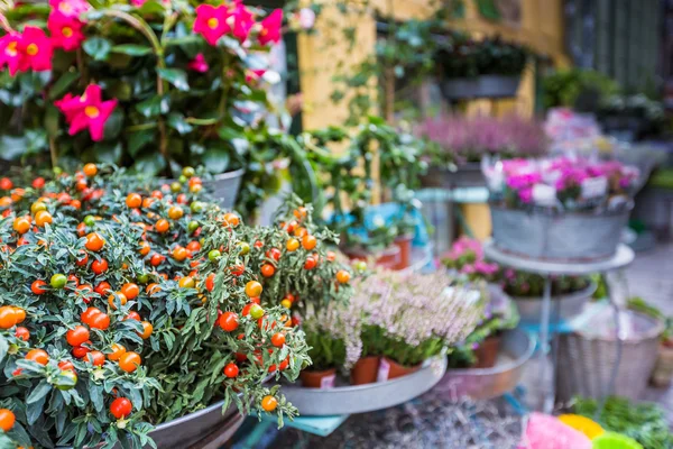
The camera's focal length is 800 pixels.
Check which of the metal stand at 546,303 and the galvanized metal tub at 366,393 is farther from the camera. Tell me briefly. The more distant is the metal stand.
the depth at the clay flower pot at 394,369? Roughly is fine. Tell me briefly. Roughly 1.9 metres from the viewpoint.
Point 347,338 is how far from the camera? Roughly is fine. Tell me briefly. Its depth is about 1.9 metres.
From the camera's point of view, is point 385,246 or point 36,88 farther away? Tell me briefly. It's point 385,246.
